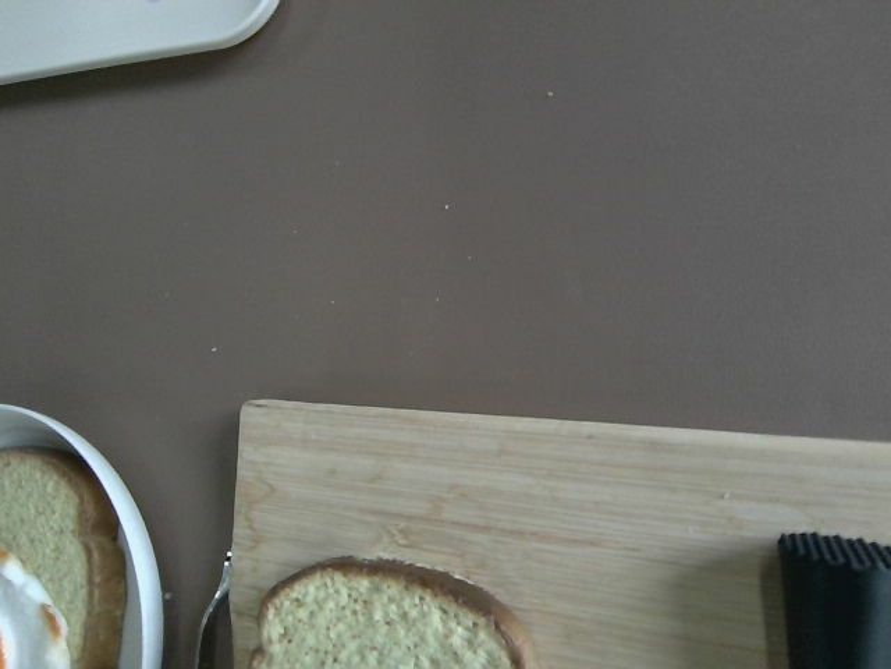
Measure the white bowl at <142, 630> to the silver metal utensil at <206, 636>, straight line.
2.7 centimeters

